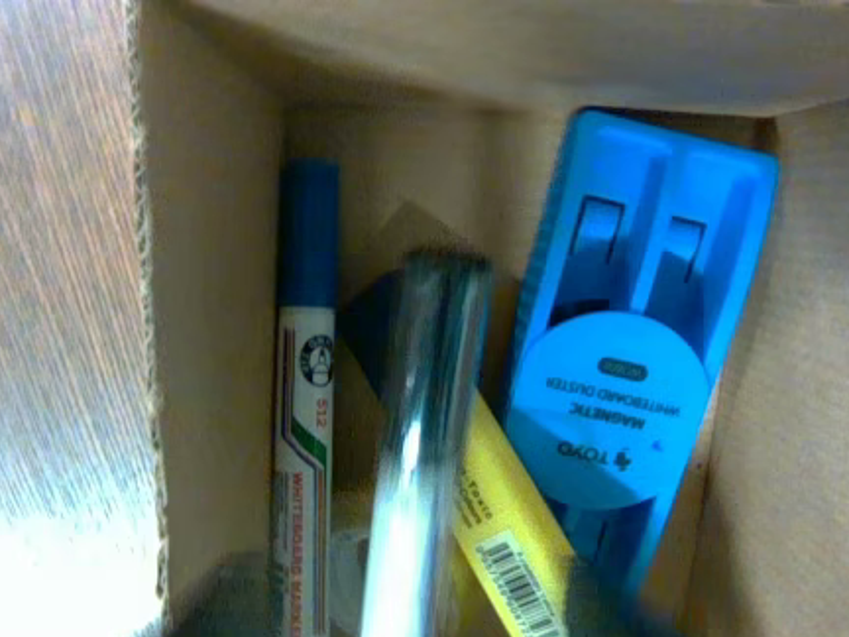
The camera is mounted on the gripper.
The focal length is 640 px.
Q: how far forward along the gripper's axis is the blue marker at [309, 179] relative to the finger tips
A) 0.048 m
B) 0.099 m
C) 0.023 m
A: B)
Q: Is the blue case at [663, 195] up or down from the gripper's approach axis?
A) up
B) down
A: A)
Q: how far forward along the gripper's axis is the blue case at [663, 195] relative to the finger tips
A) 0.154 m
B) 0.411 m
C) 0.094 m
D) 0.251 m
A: C)
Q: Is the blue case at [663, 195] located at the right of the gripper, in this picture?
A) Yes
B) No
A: A)
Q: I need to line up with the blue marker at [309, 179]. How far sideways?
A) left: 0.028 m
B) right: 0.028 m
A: A)
